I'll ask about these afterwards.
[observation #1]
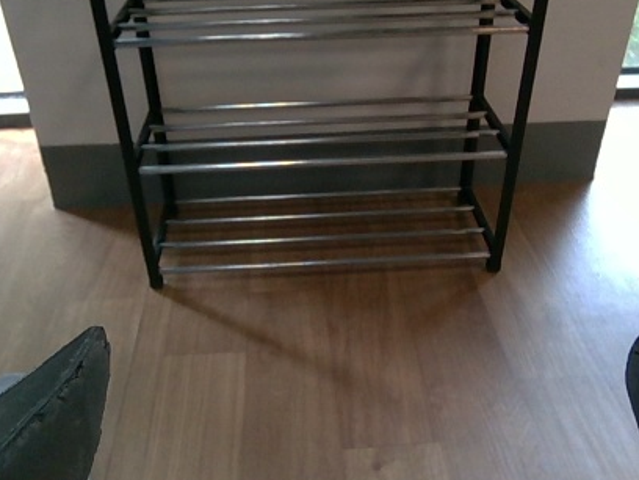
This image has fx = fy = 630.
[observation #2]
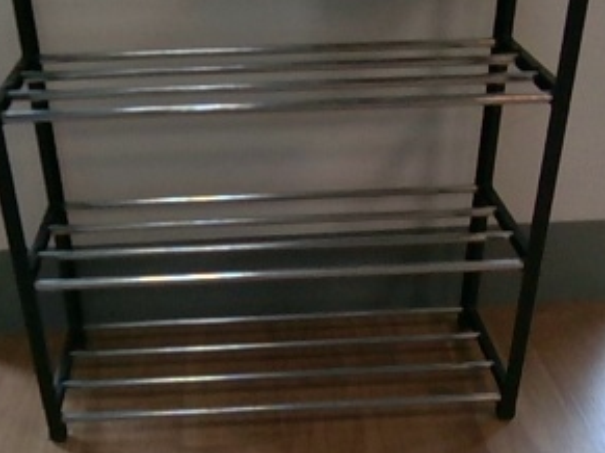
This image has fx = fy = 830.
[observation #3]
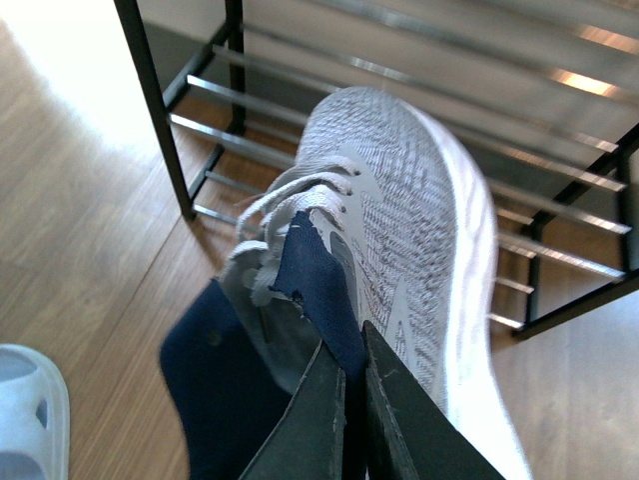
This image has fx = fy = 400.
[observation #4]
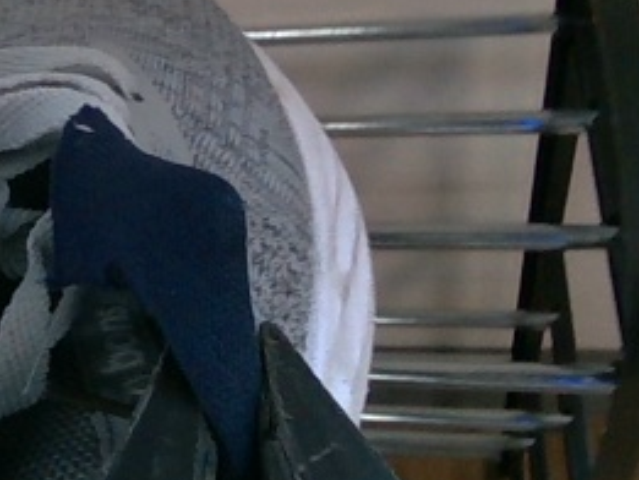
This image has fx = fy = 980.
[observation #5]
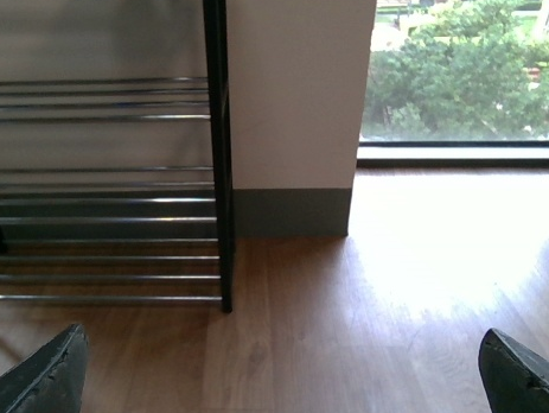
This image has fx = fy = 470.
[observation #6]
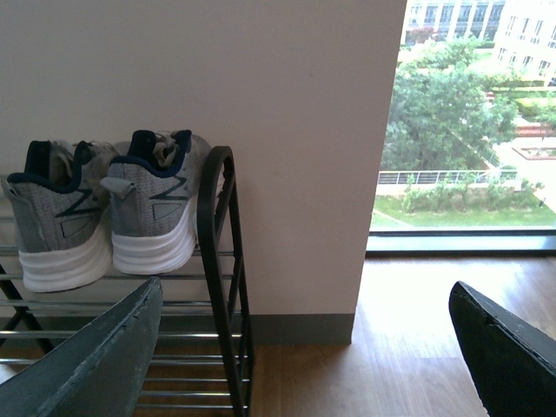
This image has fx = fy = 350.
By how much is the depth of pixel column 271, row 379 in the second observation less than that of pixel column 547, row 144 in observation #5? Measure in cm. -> 44.8 cm.
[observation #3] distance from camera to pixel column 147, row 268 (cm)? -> 54.3 cm.
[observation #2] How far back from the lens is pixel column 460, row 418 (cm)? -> 90.2 cm.
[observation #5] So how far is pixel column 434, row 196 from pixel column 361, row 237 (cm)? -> 28.3 cm.
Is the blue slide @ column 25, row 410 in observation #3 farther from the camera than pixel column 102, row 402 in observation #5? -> No.
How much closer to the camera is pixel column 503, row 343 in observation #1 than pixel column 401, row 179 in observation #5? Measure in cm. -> 47.2 cm.
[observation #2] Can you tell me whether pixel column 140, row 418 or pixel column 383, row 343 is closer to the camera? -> Pixel column 140, row 418.
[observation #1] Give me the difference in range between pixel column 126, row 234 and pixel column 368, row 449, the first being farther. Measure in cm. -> 33.2 cm.
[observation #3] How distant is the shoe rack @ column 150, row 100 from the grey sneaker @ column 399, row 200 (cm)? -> 33.6 cm.
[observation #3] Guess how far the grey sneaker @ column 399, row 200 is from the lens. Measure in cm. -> 15.4 cm.
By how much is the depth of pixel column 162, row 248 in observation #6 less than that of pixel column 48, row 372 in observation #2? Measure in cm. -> 49.9 cm.
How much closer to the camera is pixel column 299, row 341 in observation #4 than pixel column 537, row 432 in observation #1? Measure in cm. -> 55.9 cm.
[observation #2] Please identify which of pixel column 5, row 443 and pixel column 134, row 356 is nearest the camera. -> Pixel column 5, row 443.
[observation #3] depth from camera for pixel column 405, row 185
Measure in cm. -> 15.8 cm.
